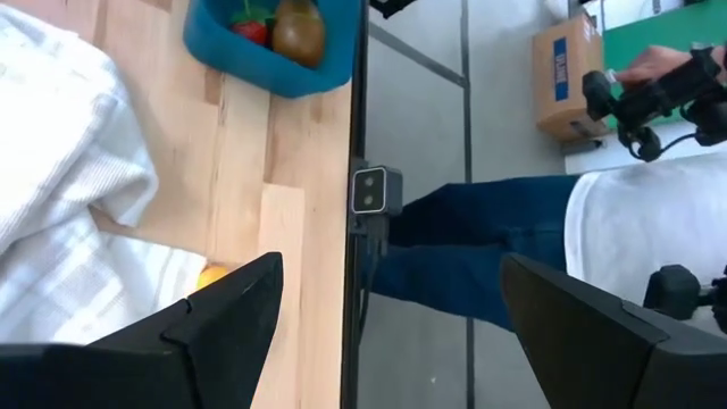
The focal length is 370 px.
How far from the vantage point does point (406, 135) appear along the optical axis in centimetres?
180.1

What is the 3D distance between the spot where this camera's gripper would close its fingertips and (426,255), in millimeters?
878

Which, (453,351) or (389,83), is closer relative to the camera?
(389,83)

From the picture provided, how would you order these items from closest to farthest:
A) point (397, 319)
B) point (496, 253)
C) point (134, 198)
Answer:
point (134, 198) → point (496, 253) → point (397, 319)

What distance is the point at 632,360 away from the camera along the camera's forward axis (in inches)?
2.44

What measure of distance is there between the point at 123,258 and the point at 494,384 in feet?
7.729

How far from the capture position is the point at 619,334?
6.4 centimetres

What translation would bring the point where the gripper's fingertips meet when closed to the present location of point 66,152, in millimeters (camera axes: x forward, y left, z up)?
(97, 180, 50)

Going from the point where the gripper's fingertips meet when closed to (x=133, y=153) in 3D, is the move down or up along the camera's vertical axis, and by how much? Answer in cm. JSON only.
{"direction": "up", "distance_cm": 5.4}

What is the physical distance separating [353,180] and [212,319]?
1.049ft

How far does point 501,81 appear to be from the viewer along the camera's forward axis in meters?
2.531

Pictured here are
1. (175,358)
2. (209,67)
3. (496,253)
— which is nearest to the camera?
(175,358)

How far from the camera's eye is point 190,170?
0.934 feet

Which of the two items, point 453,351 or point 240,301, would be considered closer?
point 240,301

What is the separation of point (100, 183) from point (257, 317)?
0.194 metres

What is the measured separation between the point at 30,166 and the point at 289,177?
0.183m

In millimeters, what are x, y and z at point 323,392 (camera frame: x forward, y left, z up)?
(348, 40, -175)

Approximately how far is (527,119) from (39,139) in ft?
9.681

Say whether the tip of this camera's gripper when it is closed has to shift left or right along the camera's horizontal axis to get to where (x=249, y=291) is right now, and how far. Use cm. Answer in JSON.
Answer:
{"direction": "left", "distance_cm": 3.5}

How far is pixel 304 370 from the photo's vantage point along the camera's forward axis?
33.6 centimetres

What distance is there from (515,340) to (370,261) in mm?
2333

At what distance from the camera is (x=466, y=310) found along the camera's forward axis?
853 mm

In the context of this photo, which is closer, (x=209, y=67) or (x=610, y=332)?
(x=610, y=332)

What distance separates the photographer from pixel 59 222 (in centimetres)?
21.3

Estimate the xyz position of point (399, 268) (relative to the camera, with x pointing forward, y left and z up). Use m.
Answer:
(1.020, -0.092, -0.168)

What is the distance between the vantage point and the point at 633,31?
2.862m

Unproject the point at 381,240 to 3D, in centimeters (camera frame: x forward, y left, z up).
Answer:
(36.3, -1.5, -3.2)
